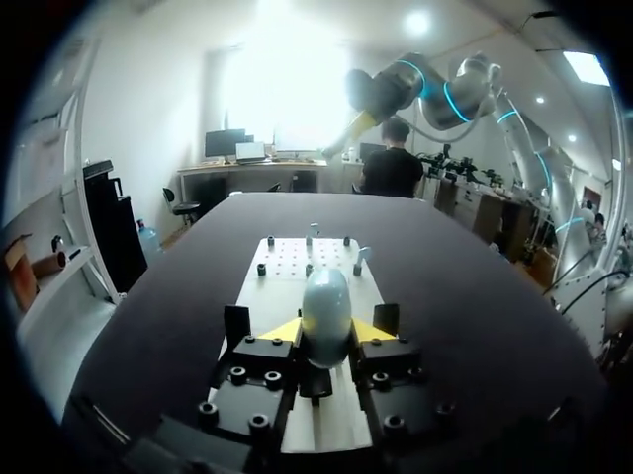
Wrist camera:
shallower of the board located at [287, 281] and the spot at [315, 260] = the board located at [287, 281]
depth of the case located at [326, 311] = 3.5 inches
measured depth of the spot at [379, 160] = 56.5 inches
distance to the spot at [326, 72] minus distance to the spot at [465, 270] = 70.5 inches
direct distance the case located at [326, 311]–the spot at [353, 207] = 18.7 inches
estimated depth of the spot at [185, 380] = 4.4 inches
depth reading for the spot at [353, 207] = 21.3 inches
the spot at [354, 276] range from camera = 10.1 inches
